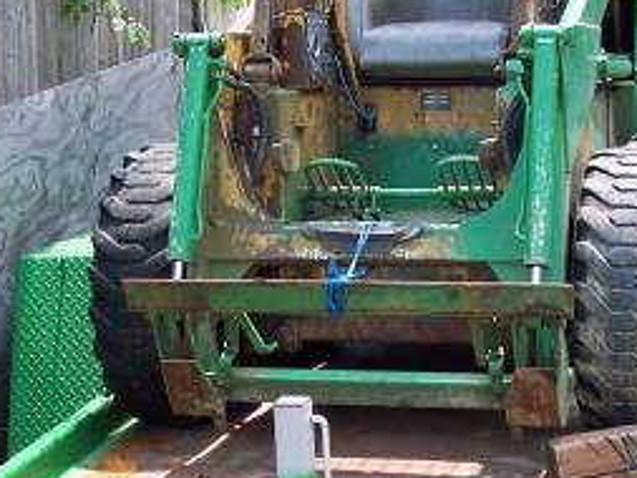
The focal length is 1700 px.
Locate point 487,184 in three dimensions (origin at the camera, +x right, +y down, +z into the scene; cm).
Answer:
(58, -18, 582)

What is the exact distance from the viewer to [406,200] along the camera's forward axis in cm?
601

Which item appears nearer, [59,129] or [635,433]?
[635,433]

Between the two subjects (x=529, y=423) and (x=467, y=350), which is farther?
(x=467, y=350)

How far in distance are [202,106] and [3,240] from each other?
145cm

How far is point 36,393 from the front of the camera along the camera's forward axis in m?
6.21

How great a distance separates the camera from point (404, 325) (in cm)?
533

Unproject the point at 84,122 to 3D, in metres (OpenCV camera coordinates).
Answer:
(-0.97, -0.48, 7.17)

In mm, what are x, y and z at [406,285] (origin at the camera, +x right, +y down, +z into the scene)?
(258, 136, 4988)

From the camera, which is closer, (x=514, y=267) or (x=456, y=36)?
(x=514, y=267)

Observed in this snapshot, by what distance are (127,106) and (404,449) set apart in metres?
2.66

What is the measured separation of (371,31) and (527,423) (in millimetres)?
1841

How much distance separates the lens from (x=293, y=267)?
533cm

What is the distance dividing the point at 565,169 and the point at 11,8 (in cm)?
254

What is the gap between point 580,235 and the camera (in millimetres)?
5074

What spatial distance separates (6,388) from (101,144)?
1342 mm

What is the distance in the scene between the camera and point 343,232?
5300 millimetres

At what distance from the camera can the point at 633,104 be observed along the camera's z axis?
6.62m

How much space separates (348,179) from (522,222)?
1.18m

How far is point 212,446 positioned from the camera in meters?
5.63

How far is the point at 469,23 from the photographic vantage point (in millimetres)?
6202
